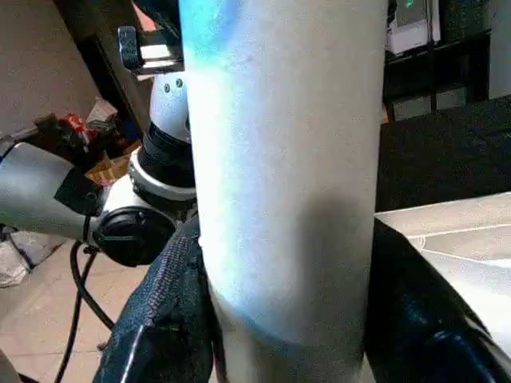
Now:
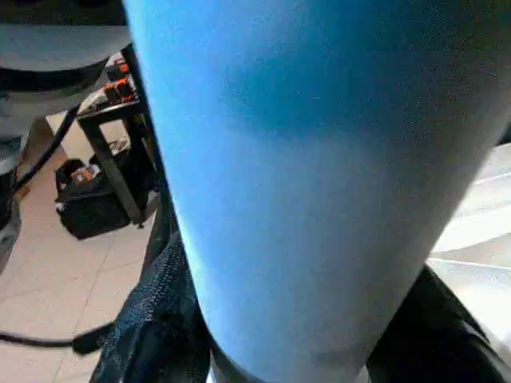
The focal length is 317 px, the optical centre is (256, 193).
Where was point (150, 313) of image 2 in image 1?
on the gripper
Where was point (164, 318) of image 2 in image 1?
on the gripper
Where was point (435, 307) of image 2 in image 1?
on the gripper
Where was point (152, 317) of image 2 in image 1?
on the gripper
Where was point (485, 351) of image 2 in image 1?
on the gripper
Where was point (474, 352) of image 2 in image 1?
on the gripper
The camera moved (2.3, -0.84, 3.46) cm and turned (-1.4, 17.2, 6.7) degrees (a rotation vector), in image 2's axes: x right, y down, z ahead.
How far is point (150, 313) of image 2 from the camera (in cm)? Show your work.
Same point in image 1: it moves with the camera, so can't triangulate
Depth by eye ≈ 6.3 cm
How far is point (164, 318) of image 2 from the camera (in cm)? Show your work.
Same point in image 1: it moves with the camera, so can't triangulate
Depth by eye ≈ 6.3 cm
